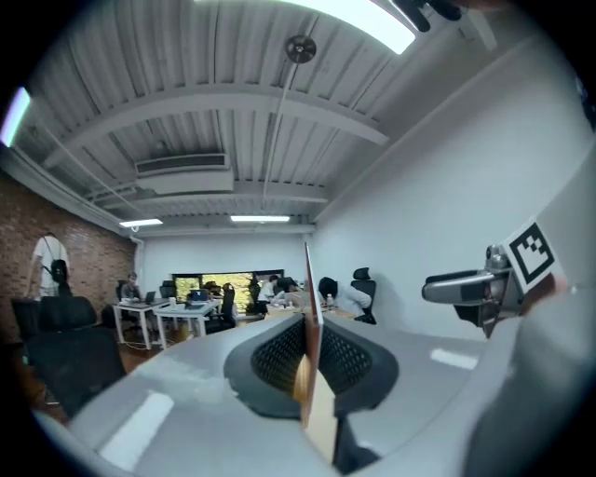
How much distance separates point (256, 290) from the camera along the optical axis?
321.5 centimetres

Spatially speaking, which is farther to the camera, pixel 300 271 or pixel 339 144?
pixel 300 271

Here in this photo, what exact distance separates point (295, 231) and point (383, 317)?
2721 millimetres

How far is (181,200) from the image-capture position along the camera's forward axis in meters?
2.478

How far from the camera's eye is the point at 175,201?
245.0 centimetres

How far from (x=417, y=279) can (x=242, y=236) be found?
395.0 centimetres

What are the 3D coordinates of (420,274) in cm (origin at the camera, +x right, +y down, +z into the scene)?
(124.9, 32.7, 121.6)

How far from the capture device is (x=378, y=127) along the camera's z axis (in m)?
1.300

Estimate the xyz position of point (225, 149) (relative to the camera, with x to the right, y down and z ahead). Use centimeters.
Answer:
(-103.3, -127.3, 155.9)

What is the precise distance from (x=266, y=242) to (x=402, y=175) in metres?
3.547

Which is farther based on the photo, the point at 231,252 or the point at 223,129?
the point at 231,252

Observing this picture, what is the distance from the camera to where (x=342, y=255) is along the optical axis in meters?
2.619

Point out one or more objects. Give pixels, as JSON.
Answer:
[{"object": "card stand", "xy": [308, 317]}]

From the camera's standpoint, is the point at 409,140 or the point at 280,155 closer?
the point at 409,140

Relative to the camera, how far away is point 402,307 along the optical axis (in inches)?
54.98

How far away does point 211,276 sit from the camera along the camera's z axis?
3.510 meters

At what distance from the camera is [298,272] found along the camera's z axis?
13.717 ft

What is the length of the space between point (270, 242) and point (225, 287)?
2.023 metres
